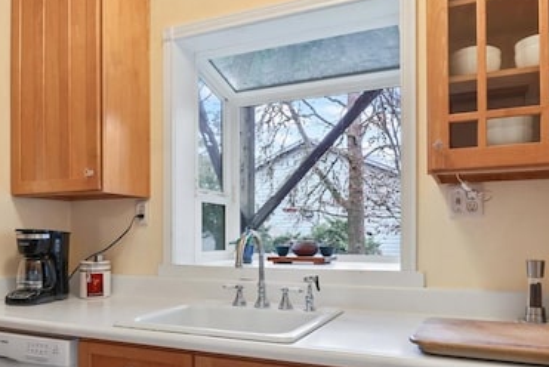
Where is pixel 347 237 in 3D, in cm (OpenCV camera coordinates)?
(34, 26, 207)

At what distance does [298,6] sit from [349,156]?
2.23 feet

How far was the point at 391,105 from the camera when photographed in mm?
2092

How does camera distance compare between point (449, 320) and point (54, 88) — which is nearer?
point (449, 320)

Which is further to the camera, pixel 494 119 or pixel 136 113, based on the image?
pixel 136 113

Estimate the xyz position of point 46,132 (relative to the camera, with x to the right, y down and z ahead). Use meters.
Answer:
(-0.97, -0.21, 1.96)

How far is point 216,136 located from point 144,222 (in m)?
0.60

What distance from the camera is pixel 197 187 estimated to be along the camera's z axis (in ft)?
7.13

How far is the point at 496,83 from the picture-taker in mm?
1313

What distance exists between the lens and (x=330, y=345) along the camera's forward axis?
1142mm

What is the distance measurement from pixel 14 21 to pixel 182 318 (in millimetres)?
1516

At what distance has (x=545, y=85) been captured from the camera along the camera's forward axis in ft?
4.09

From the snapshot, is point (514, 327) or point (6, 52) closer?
point (514, 327)

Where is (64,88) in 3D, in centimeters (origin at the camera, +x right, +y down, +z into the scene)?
(-88, -39, 194)

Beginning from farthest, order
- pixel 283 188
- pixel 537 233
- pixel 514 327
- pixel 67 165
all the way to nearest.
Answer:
pixel 283 188, pixel 67 165, pixel 537 233, pixel 514 327

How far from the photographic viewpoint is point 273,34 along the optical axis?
6.67ft

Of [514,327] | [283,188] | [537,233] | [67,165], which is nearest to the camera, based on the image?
[514,327]

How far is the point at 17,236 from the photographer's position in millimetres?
1920

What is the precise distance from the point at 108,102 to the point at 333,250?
1.14 meters

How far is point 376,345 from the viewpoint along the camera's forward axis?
1137 millimetres

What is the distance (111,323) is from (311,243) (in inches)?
36.1

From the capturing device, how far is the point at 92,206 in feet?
7.30

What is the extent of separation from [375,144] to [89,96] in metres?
1.24
